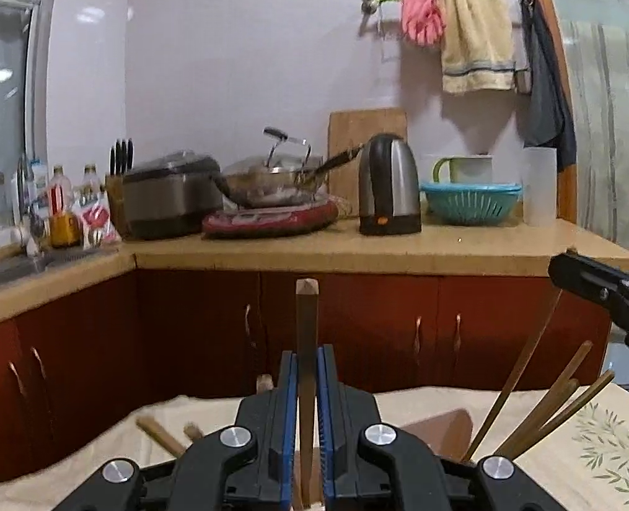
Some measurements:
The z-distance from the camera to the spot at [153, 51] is 1384 millimeters.
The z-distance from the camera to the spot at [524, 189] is 931 millimeters.
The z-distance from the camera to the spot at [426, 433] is 276 millimeters.
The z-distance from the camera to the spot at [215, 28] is 1276 millimeters.
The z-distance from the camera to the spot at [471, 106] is 1070 millimeters.
